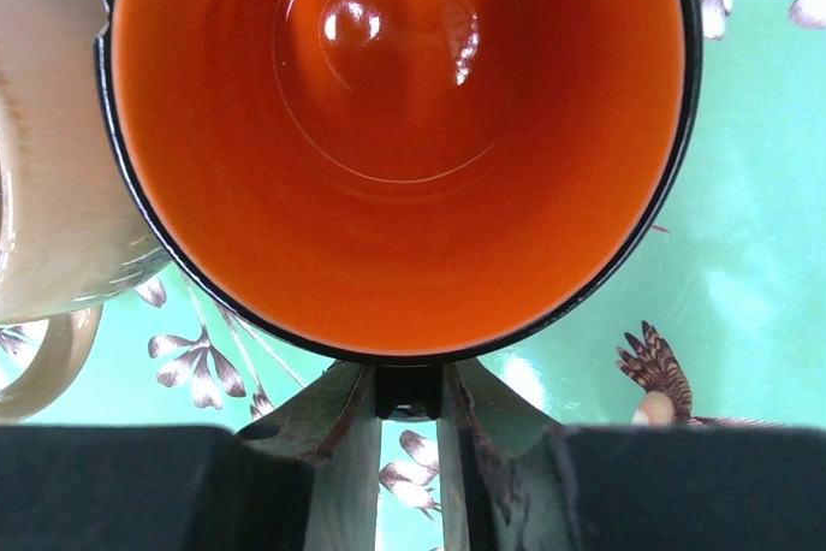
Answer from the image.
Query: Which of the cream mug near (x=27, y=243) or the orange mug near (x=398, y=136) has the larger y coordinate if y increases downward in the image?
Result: The cream mug.
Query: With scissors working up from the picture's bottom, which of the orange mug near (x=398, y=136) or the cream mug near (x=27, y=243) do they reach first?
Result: The cream mug.
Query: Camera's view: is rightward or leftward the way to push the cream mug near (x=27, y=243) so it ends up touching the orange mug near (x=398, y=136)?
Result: Rightward.
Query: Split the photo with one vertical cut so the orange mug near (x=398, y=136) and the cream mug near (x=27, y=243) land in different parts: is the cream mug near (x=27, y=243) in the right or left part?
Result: Left.
